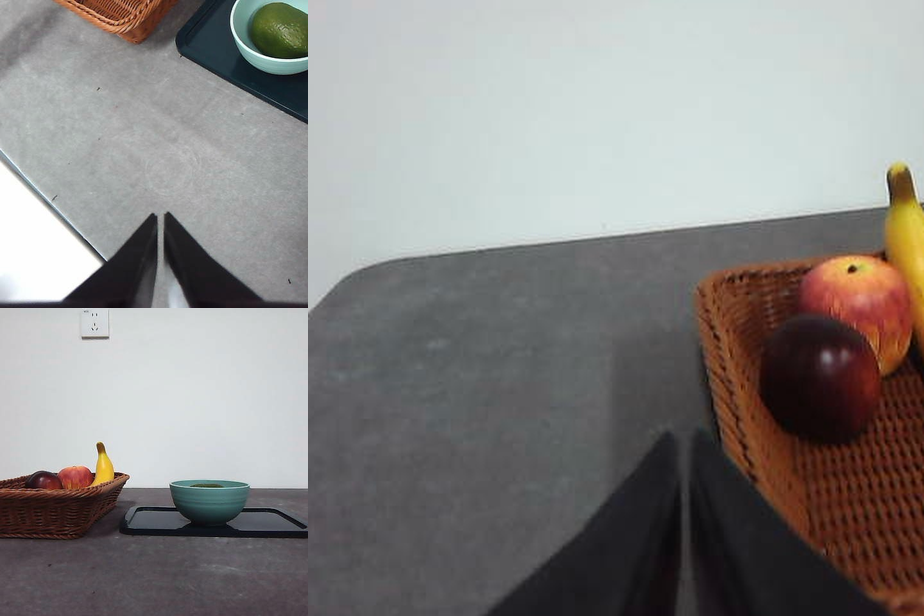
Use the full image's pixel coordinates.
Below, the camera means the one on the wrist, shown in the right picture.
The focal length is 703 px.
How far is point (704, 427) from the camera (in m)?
0.41
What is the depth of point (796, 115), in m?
0.70
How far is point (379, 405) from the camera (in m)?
0.46
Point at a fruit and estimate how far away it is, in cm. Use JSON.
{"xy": [819, 374], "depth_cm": 35.1}
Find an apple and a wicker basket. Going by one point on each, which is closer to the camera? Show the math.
Apple: at (861, 306), depth ≈ 39.4 cm
Wicker basket: at (923, 530), depth ≈ 31.4 cm
Comparison: 31.4 < 39.4
Closer to the camera: wicker basket
